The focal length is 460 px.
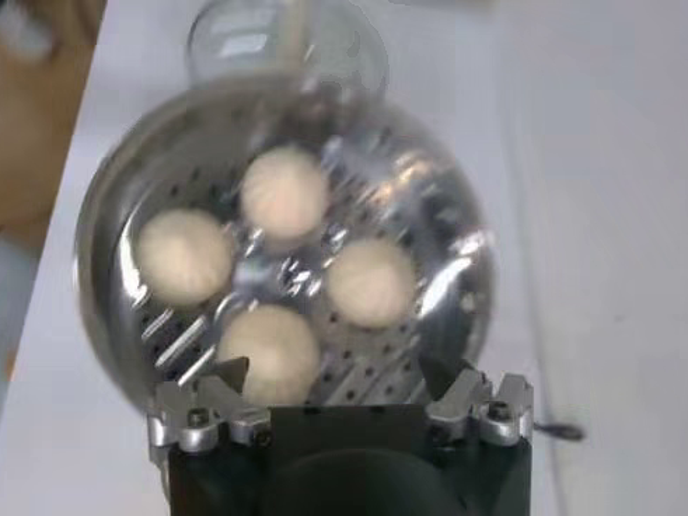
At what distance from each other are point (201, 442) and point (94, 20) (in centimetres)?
180.7

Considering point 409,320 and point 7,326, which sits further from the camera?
point 7,326

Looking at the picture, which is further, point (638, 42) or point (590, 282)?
point (638, 42)

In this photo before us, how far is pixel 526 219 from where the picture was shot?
2.150 feet

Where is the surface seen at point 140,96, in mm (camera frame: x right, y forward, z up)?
(-270, 601, 214)

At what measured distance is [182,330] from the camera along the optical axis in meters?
0.359

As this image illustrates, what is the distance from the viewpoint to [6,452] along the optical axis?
1.390ft

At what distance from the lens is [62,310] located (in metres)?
0.483

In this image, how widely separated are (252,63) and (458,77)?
0.319 m

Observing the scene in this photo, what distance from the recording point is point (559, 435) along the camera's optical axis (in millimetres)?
542

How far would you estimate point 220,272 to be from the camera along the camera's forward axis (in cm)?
35.2

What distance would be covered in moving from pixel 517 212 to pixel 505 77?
0.244 meters

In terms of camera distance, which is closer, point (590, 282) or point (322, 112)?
point (322, 112)

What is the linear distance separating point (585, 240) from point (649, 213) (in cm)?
13.1

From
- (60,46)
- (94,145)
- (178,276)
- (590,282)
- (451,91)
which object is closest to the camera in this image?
(178,276)

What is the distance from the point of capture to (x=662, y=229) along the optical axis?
70.0 centimetres

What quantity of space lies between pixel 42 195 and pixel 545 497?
138.6cm

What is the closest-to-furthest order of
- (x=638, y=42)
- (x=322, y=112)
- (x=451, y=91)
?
(x=322, y=112) → (x=451, y=91) → (x=638, y=42)

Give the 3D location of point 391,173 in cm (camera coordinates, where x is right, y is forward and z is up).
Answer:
(4.3, 42.3, 7.7)

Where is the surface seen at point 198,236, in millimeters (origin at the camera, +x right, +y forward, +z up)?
(-110, 343, 16)

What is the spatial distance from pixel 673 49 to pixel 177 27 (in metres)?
0.866

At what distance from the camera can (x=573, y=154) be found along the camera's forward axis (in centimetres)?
71.9

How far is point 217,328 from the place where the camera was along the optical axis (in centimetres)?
36.5
